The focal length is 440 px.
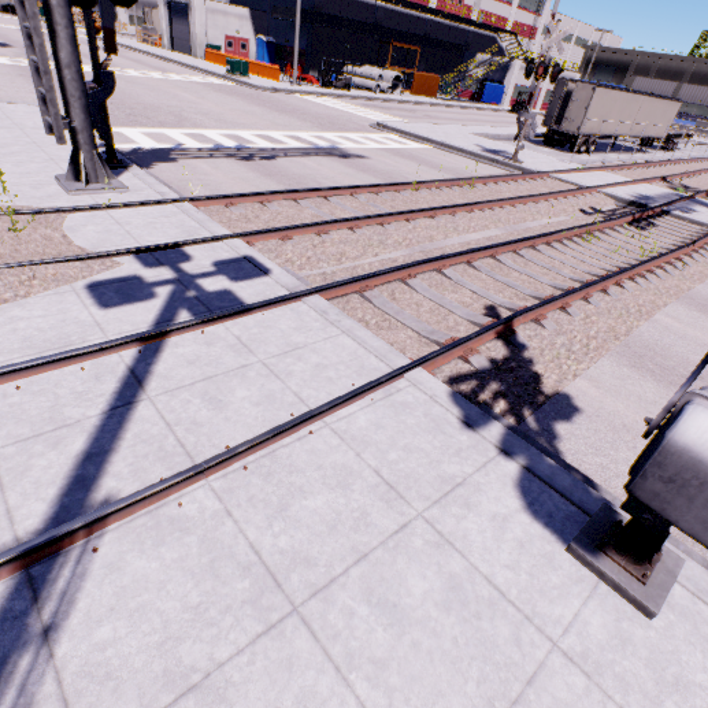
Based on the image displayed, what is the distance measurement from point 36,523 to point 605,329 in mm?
8104

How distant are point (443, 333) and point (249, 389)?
3.03 metres

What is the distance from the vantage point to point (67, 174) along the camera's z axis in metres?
8.77

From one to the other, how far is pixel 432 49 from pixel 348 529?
209ft

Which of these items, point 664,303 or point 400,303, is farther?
point 664,303

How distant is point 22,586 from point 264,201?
8865mm

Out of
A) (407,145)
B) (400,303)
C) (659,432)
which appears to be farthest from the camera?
(407,145)

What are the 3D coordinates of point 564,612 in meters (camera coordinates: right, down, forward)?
(1.52, 1.86, 3.11)

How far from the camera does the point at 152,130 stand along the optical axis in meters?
15.6

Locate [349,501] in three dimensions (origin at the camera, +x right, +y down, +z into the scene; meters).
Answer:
(-0.03, 1.24, 3.64)

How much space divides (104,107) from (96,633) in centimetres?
1089

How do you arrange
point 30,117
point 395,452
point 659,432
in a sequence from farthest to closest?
point 30,117 → point 395,452 → point 659,432

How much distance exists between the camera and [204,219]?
8.41m

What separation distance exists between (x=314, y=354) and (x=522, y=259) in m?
6.43

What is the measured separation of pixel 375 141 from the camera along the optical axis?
20530mm

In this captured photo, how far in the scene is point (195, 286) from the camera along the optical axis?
6275 millimetres

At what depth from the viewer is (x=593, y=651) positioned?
2.92 metres

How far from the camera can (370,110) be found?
31.4 meters

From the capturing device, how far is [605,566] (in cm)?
336

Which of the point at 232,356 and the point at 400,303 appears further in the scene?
the point at 400,303

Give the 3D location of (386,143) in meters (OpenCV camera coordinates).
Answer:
(1.54, -9.86, 20.65)

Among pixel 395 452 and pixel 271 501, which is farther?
pixel 395 452

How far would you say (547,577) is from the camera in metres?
3.32
